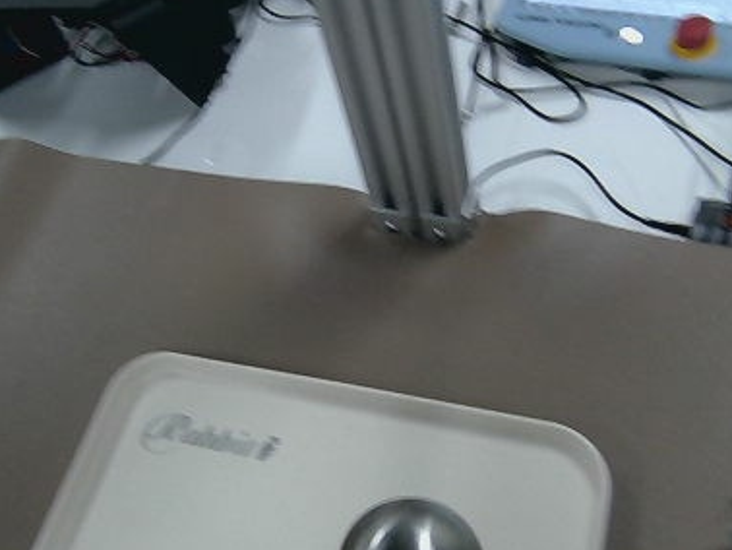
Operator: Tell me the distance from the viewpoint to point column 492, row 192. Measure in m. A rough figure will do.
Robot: It's roughly 0.74 metres from the lens.
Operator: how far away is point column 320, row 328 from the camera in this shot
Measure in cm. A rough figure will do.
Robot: I'd estimate 57 centimetres.
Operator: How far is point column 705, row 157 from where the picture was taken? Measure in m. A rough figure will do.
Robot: About 0.72 metres.
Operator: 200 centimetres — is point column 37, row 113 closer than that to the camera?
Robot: yes
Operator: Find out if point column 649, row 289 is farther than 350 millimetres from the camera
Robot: yes
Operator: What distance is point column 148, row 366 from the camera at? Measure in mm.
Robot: 574 millimetres, roughly.
